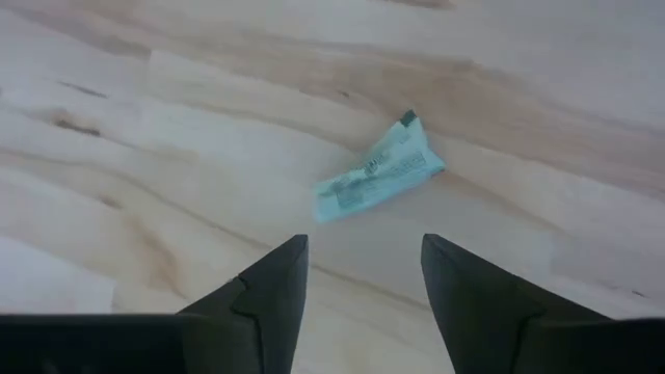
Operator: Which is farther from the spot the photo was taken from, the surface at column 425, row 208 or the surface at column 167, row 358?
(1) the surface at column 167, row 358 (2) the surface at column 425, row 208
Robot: (2)
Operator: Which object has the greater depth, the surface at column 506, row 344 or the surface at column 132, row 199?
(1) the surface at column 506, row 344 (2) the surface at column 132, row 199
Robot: (2)
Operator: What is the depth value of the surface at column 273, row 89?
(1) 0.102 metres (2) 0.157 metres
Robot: (2)
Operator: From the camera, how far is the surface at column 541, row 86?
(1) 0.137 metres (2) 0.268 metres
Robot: (1)
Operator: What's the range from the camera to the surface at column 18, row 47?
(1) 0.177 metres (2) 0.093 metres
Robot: (1)
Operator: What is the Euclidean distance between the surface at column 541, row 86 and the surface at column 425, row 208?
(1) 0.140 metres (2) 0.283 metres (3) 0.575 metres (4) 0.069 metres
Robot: (4)
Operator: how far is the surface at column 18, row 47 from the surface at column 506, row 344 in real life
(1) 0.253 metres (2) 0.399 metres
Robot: (1)
